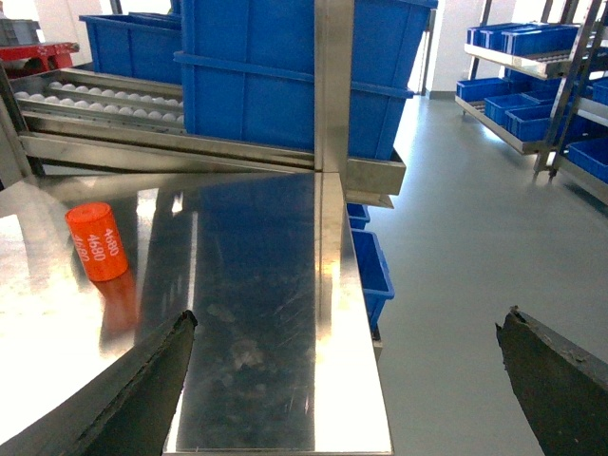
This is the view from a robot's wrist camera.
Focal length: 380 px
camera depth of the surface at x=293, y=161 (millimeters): 801
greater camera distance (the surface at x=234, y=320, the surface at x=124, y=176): surface at x=124, y=176
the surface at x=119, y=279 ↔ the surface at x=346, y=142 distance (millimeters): 470
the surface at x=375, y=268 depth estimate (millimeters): 1236
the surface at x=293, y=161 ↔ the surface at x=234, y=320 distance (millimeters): 472
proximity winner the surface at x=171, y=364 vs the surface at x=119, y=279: surface at x=171, y=364
